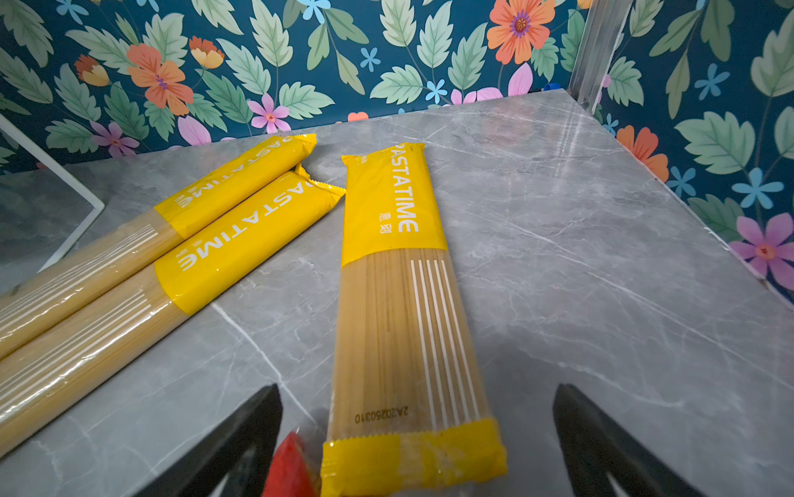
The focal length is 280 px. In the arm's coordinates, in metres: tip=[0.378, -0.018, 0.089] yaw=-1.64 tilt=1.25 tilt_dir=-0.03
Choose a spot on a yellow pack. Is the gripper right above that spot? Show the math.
Yellow pack: pixel (412, 423)
Going straight down, the gripper lands at: (425, 435)
Offset right in the image: about -0.006 m
Offset up in the image: about 0.004 m
Image right, in the arm's axes = (cos(yaw), sin(yaw)) = (cos(-1.64), sin(-1.64)) = (-0.069, -0.998)
Image up, in the arm's axes = (-sin(yaw), cos(yaw)) = (0.998, -0.069)
Move = offset right * image right + offset up * image up = -0.006 * (-0.069, -0.998) + 0.004 * (0.998, -0.069) = (0.004, 0.006) m
New position = tip + move = (0.378, -0.018) + (0.004, 0.006) = (0.382, -0.012) m
Length of the move = sqrt(0.004^2 + 0.006^2) = 0.007 m
Lined up (within 0.02 m)? 0.007 < 0.02, so yes
